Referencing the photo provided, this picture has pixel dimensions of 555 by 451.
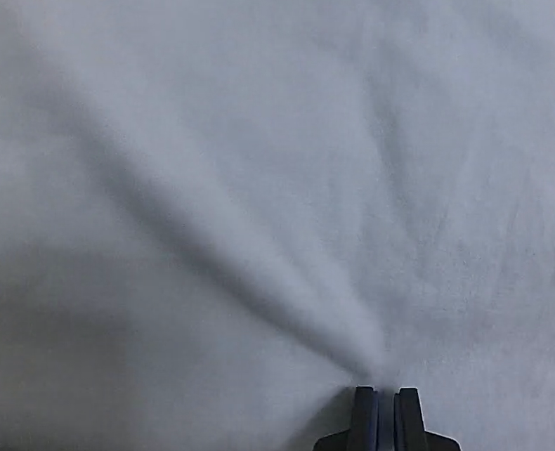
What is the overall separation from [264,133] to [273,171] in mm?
11

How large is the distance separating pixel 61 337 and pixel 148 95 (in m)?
0.067

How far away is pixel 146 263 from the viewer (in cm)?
10.9

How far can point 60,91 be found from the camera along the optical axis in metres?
0.111

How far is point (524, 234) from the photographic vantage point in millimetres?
118

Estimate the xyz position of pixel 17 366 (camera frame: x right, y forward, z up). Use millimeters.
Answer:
(-73, 98, -33)

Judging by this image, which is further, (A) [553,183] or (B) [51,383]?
(A) [553,183]

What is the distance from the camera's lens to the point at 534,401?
11.1 centimetres

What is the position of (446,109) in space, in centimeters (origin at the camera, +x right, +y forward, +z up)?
(4.9, 12.1, 3.6)

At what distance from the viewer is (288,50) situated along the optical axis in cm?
11.8

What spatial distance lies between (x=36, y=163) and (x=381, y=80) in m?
0.102

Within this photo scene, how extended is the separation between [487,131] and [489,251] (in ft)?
0.126

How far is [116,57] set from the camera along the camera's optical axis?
114 mm

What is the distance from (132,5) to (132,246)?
7.4cm

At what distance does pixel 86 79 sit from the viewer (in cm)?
11.1

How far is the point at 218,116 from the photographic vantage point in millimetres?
114

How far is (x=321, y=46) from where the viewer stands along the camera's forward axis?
119 millimetres

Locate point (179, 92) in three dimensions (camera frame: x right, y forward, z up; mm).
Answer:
(-28, 114, 37)
